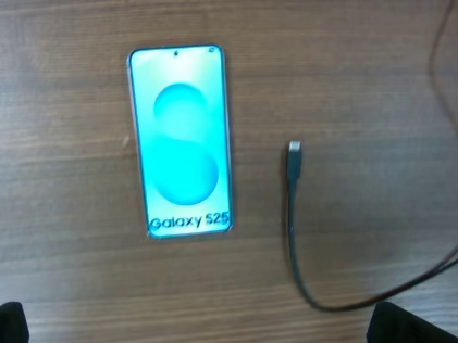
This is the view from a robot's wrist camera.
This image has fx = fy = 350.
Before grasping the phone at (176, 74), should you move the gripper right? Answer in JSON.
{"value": false}

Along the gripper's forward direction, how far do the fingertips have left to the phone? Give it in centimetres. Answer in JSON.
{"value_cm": 20.3}

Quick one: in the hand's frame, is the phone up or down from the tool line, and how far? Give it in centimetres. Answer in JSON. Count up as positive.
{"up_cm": 3.9}

